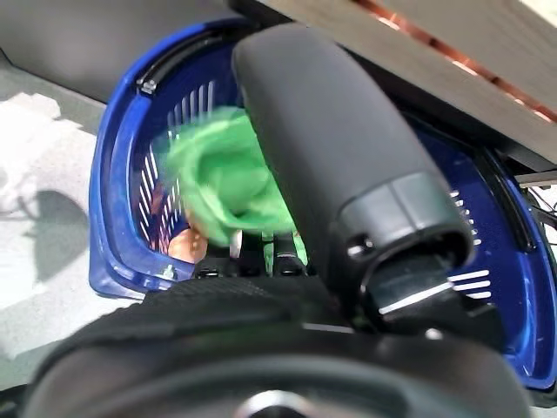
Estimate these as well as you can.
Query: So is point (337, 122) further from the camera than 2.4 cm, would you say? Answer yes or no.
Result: yes
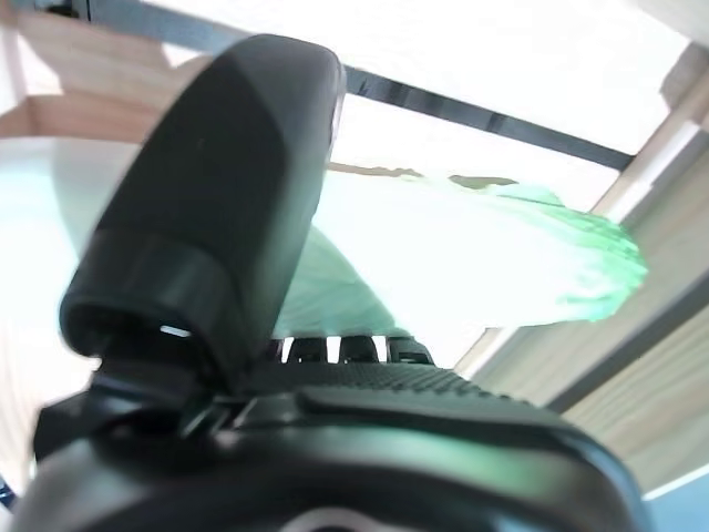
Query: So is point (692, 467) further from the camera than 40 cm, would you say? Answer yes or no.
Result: no
